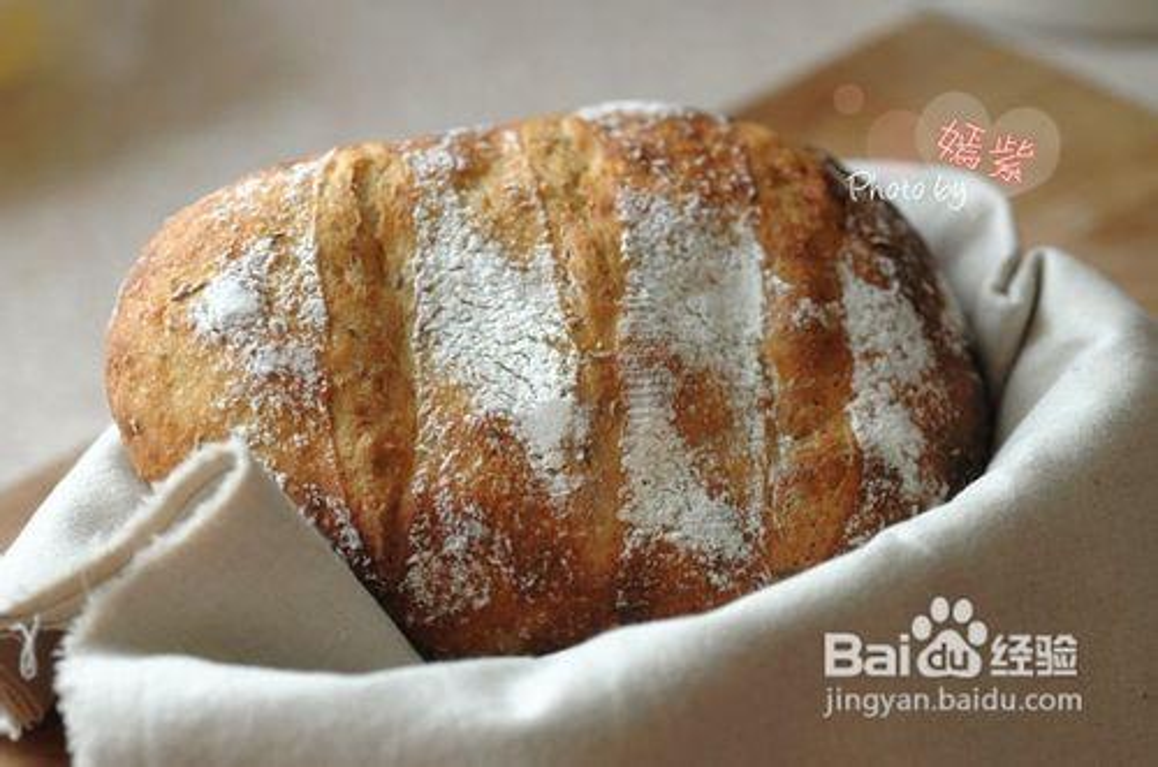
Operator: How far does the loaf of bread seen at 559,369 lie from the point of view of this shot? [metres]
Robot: Roughly 0.569 metres.
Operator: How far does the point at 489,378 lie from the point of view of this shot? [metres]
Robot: Roughly 0.569 metres.
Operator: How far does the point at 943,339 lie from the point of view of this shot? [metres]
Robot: Roughly 0.611 metres.
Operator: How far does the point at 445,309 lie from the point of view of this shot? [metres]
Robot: Roughly 0.581 metres.
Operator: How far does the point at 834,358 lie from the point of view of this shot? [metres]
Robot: Roughly 0.586 metres.
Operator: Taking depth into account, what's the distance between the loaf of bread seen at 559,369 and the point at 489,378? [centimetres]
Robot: 1.7 centimetres or so.
